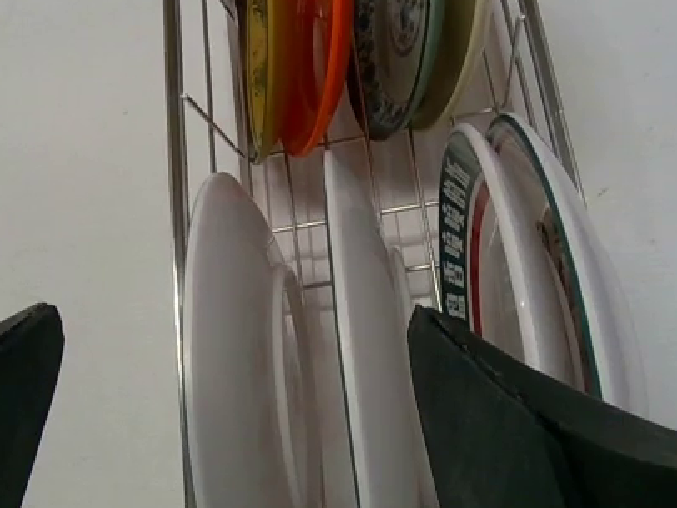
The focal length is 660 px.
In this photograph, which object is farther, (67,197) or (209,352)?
(67,197)

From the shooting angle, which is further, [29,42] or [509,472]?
[29,42]

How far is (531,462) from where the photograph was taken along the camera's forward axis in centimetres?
8.8

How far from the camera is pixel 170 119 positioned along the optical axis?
0.322 m

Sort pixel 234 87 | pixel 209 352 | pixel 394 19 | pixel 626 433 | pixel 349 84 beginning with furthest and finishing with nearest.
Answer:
pixel 234 87, pixel 349 84, pixel 394 19, pixel 209 352, pixel 626 433

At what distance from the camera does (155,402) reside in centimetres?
43.0

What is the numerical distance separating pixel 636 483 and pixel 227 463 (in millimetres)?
159

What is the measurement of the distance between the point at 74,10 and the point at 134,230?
215 mm

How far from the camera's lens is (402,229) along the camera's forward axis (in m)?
0.417

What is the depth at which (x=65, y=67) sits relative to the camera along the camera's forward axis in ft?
1.698

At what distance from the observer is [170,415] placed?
1.397ft

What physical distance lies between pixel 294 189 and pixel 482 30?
18.0 centimetres

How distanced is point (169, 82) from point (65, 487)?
285mm

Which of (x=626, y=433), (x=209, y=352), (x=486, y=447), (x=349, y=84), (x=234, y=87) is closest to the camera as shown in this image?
(x=626, y=433)

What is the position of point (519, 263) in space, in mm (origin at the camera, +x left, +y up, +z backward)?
(-50, -3, -192)

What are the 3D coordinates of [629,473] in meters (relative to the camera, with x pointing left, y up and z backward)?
(-0.028, -0.021, -0.066)

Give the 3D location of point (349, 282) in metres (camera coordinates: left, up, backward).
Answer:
(-0.003, -0.009, -0.201)

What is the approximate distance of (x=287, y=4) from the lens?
310 millimetres

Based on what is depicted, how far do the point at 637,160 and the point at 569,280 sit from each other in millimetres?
255

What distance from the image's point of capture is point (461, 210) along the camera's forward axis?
323 mm

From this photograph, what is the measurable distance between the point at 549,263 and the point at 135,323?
326mm

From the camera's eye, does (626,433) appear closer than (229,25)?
Yes

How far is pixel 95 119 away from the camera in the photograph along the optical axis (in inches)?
19.61
